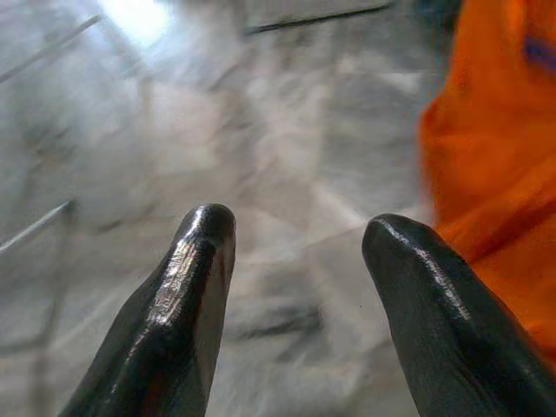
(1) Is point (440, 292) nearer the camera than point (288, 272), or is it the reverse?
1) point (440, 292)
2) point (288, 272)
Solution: 1
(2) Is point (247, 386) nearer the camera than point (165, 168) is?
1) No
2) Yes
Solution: 2
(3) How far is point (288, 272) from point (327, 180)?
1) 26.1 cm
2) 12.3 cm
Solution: 1
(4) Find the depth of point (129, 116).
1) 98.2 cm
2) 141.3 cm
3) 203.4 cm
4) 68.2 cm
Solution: 1
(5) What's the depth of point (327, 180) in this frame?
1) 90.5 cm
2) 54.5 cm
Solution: 1
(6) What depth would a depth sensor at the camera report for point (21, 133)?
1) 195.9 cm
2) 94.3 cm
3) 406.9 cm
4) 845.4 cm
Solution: 2
